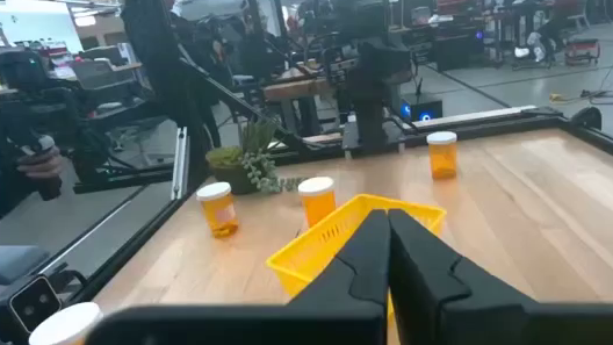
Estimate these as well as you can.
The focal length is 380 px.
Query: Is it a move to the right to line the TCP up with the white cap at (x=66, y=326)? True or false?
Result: False.
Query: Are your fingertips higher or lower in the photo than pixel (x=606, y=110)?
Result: Lower.
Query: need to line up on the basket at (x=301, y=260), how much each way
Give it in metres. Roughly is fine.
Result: Left: 0.06 m and down: 0.15 m.
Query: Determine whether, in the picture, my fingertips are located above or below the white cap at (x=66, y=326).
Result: Above.
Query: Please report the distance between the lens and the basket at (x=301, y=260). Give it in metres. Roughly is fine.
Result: ~0.36 m.
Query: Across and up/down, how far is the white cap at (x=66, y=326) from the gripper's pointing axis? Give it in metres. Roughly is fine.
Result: Left: 0.23 m and down: 0.15 m.
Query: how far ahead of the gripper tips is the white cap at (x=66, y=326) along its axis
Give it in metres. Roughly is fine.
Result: ~0.13 m.
